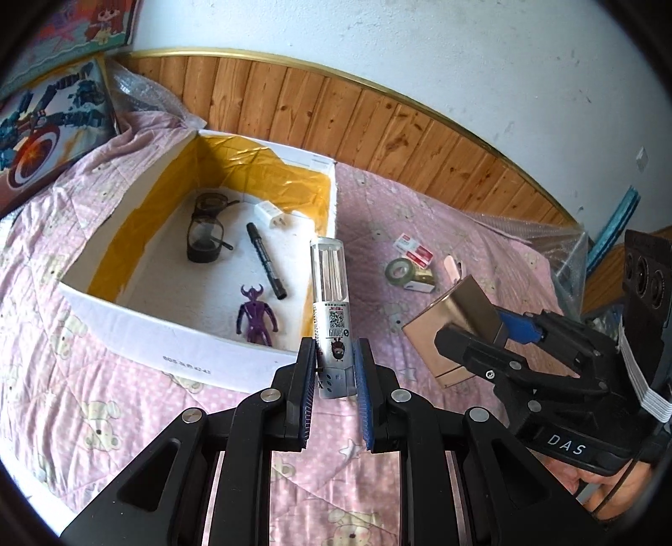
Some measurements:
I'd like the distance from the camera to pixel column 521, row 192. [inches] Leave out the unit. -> 24.5
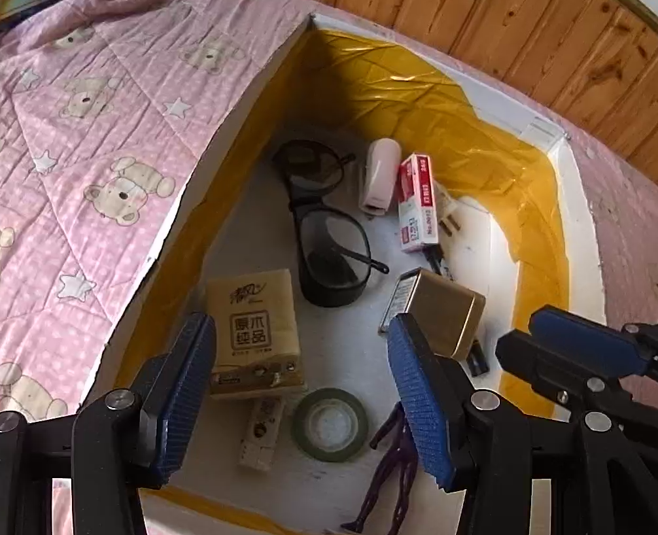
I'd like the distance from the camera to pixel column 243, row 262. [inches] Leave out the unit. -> 10.9
